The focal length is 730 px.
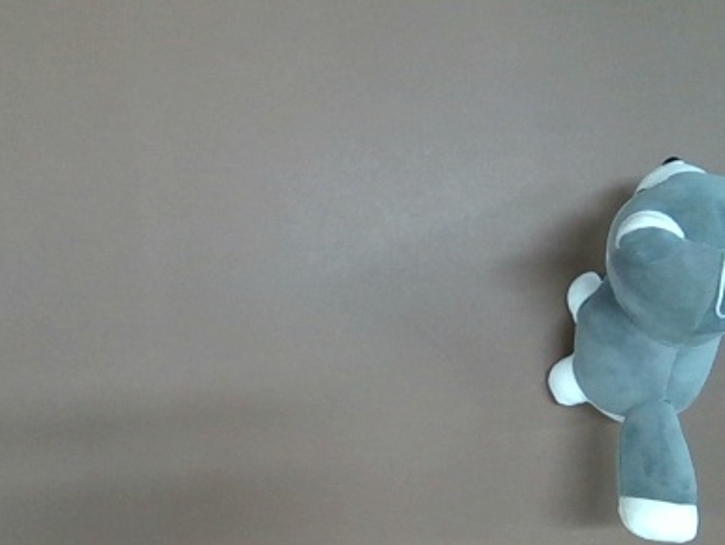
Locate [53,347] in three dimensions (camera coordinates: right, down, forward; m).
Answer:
(-0.262, 0.064, 0.596)

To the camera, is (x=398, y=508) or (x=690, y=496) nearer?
(x=690, y=496)

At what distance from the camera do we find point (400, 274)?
622 millimetres

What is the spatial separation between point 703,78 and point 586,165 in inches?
4.82

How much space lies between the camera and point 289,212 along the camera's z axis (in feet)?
2.017

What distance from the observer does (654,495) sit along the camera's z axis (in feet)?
1.696

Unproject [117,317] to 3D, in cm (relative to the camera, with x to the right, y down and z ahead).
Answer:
(-20.7, 3.8, 60.1)

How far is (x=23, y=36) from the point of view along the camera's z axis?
0.600 meters

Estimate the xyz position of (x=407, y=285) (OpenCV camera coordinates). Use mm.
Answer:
(37, 12, 622)

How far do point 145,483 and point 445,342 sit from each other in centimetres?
28.2

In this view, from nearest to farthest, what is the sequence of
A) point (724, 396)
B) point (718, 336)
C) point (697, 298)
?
point (697, 298), point (718, 336), point (724, 396)

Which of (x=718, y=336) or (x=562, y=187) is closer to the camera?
(x=718, y=336)

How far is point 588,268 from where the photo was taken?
63.4cm

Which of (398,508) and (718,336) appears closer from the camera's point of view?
(718,336)

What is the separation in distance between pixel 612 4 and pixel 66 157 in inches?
18.75

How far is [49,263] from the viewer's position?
0.597 m

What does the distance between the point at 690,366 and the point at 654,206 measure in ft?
0.424

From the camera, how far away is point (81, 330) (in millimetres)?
598

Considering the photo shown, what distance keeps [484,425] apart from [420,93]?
0.935 ft

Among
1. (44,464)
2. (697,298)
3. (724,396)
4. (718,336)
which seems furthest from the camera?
(724,396)

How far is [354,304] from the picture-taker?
0.618 metres

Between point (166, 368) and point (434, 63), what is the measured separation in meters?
0.341

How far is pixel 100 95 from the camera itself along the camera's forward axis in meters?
0.604
